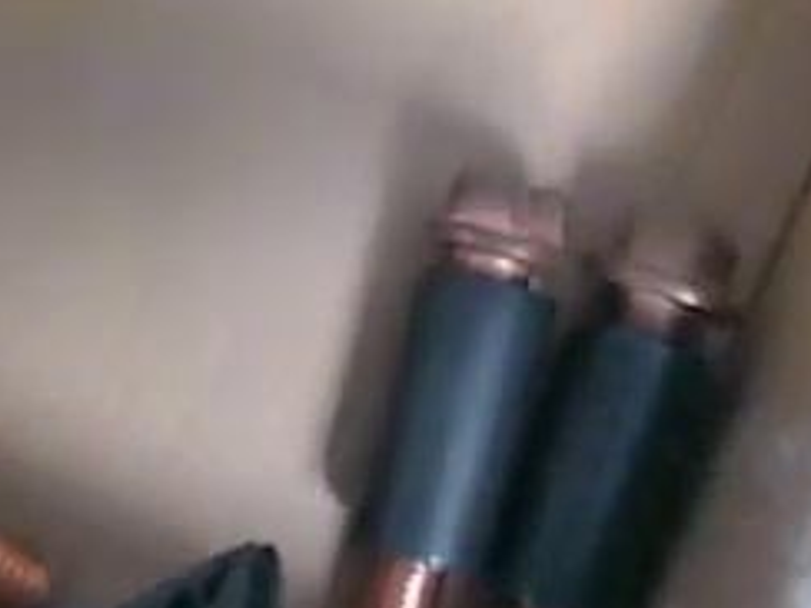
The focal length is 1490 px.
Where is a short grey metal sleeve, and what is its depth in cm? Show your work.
Pixel: (476, 337)
Opposite edges: (417, 560), (492, 281)
Size in pixels = √((492 - 417)² + (560 - 281)²) = 289 px
Real size ≈ 3.4 cm
Depth = focal length · real size / size in pixels = 1490 · 3.4 / 289 = 17.5 cm
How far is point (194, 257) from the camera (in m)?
0.191
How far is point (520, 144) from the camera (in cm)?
19.5
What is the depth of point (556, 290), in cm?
19.3
